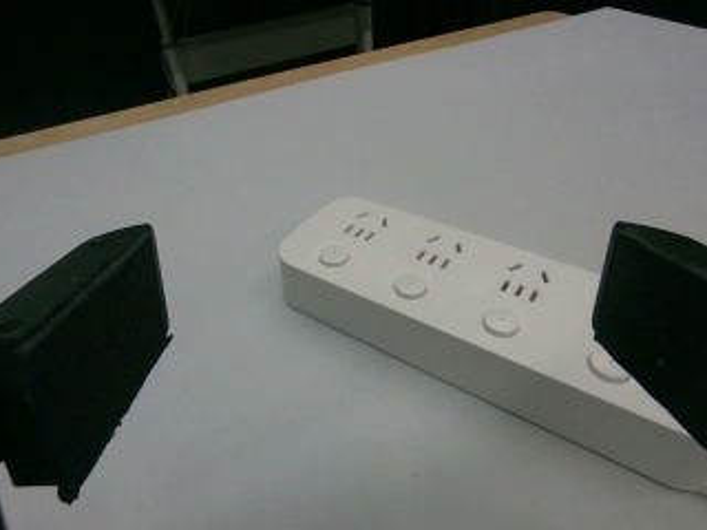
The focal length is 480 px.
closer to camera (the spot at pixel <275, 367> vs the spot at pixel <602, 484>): the spot at pixel <602, 484>
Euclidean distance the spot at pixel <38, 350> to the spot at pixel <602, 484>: 0.19 m
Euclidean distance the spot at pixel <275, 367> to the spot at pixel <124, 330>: 0.15 m
